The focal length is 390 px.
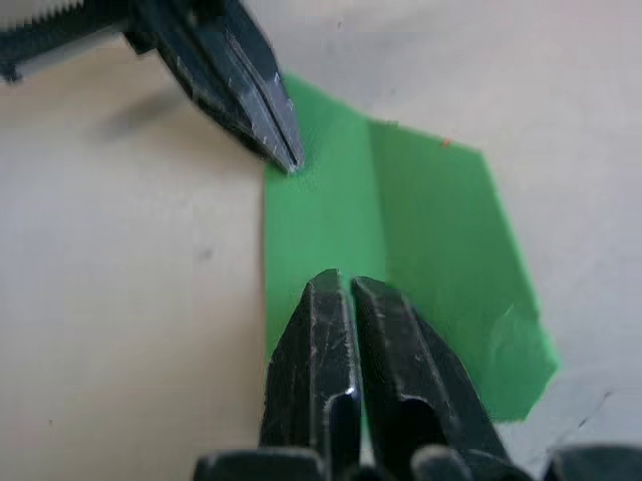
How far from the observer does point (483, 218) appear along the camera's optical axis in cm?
11.1

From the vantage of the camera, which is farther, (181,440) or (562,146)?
(562,146)

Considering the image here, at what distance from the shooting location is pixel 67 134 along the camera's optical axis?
0.139 metres

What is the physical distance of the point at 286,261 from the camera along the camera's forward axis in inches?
4.58

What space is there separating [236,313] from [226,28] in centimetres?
8.2

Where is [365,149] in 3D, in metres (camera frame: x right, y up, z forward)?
(0.015, 0.029, 0.129)

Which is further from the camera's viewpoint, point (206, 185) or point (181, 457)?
point (206, 185)

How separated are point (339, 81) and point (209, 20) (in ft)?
0.171

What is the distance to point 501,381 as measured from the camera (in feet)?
0.295

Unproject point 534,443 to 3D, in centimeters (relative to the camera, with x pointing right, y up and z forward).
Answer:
(4.8, -4.7, 8.8)

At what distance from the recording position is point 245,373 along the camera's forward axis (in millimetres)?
98

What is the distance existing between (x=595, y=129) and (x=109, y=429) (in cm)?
16.5

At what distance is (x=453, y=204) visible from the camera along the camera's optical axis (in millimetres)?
115

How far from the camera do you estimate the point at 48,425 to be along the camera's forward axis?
9.4 cm

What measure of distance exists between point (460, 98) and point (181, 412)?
0.131m

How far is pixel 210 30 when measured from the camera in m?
0.111

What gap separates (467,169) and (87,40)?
0.400ft

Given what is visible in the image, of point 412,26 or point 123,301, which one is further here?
point 412,26

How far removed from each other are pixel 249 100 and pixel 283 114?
1.1 cm

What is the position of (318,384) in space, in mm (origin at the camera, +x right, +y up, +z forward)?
(0, -23, 61)

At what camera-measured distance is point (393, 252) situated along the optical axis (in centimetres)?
11.3
